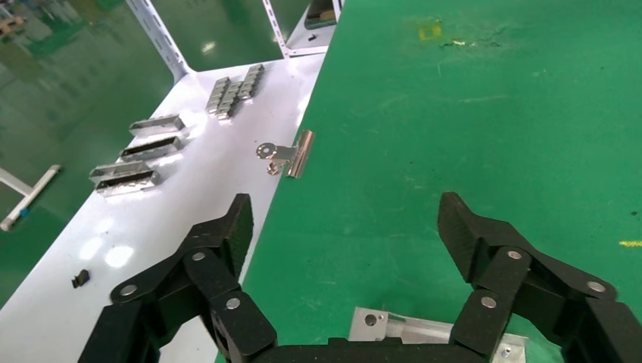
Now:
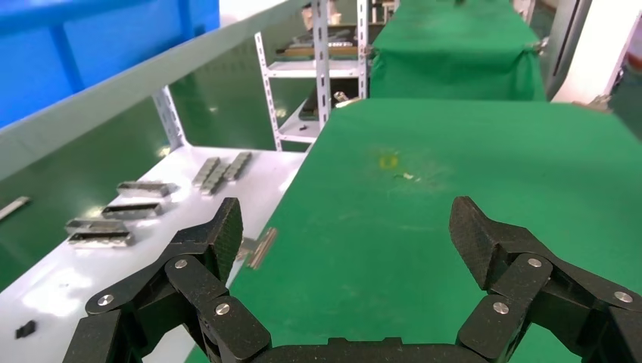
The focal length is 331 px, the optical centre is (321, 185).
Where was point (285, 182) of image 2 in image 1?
[307, 87]
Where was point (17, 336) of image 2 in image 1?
[74, 285]
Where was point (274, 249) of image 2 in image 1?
[314, 153]
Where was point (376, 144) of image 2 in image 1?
[410, 15]
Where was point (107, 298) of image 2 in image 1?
on the gripper
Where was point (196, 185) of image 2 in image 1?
[211, 111]
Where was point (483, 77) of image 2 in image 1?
out of view
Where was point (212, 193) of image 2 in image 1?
[229, 116]
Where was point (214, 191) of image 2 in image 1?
[231, 113]
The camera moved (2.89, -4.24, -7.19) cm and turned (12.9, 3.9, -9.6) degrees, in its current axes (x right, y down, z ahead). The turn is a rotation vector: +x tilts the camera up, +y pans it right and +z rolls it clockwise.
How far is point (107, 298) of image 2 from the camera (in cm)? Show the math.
Same point in image 1: it moves with the camera, so can't triangulate
Depth ≈ 9.4 cm
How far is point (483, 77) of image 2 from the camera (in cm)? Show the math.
Same point in image 1: out of view, so can't triangulate
Depth ≈ 117.8 cm
